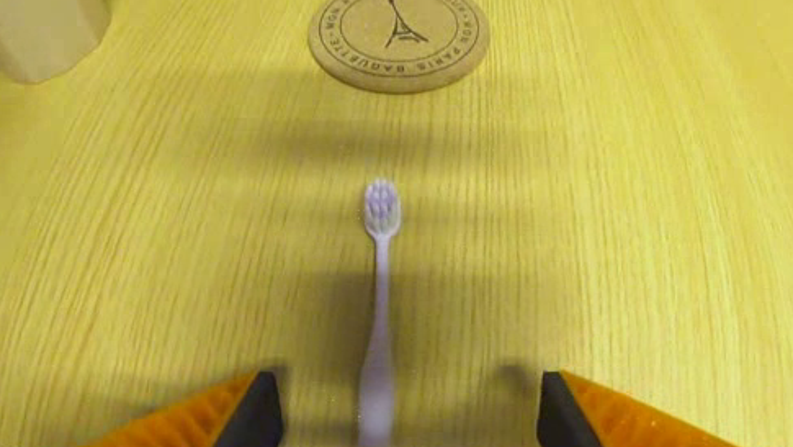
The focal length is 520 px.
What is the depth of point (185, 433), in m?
0.105
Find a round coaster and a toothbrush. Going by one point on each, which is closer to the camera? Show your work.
Round coaster: pixel (401, 35), depth ~ 26.6 cm
Toothbrush: pixel (371, 419), depth ~ 15.1 cm
Comparison: 15.1 < 26.6
Closer: toothbrush
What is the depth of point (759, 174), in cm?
21.3
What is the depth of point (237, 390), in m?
0.133
